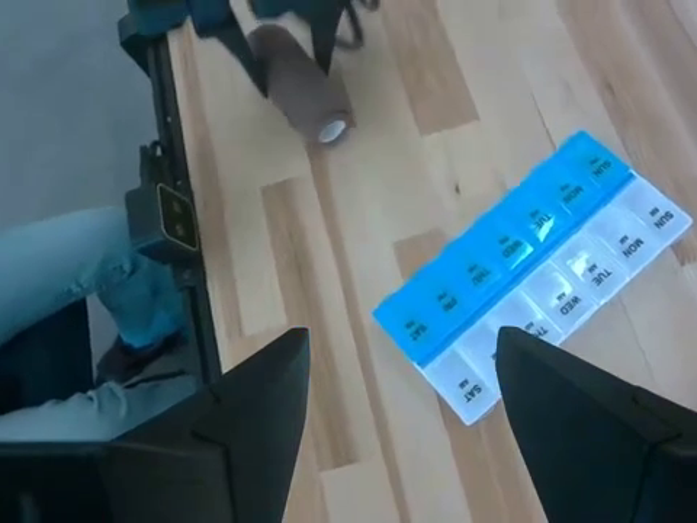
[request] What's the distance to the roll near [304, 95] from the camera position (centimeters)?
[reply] 35.3 cm
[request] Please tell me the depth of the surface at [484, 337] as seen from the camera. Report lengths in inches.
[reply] 11.2 in
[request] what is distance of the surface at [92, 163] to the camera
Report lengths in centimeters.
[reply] 135.1 cm
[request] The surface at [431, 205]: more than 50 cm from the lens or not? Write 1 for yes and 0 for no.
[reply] 0
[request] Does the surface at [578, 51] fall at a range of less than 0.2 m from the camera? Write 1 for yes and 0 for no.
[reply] 0
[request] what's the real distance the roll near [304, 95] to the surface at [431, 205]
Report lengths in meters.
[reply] 0.127 m
